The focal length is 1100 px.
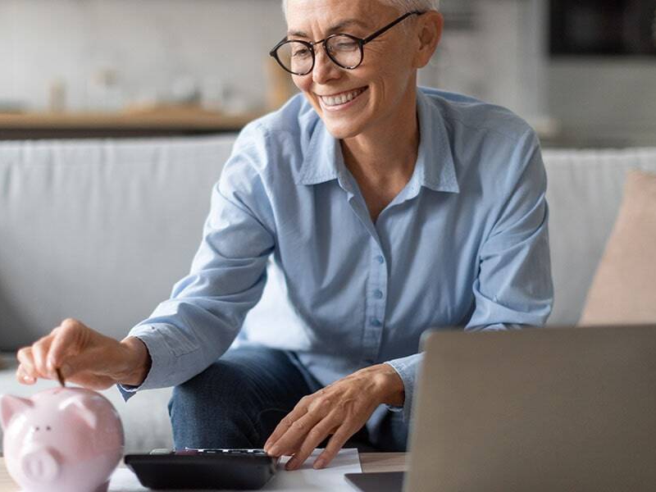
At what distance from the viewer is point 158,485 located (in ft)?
3.98

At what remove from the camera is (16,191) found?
97.1 inches

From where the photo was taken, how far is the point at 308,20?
156cm

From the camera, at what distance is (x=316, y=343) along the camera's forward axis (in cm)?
179

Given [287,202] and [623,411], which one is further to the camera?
[287,202]

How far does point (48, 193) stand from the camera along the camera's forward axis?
2.48 metres

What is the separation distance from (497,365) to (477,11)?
190 inches

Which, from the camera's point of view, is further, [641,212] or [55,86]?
[55,86]

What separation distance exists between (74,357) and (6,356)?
1.27 metres

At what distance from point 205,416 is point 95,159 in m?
1.16

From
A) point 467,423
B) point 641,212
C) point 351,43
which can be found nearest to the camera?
point 467,423

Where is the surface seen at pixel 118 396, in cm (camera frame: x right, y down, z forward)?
(-40, 29, 210)

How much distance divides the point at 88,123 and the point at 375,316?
3247 millimetres

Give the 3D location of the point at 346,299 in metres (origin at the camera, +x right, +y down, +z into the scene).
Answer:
(0.03, 0.09, 1.74)

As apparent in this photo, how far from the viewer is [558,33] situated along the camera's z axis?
526cm

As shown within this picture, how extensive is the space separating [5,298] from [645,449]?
5.59ft

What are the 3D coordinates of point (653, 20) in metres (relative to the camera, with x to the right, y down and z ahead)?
(1.55, -1.08, 5.25)

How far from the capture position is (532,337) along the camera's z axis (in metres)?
0.95

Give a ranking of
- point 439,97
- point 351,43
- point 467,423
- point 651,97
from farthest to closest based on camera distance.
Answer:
point 651,97, point 439,97, point 351,43, point 467,423

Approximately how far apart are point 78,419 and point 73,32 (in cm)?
456

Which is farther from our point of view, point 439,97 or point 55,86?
point 55,86

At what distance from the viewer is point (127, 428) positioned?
1965 millimetres

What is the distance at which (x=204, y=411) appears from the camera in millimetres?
1522
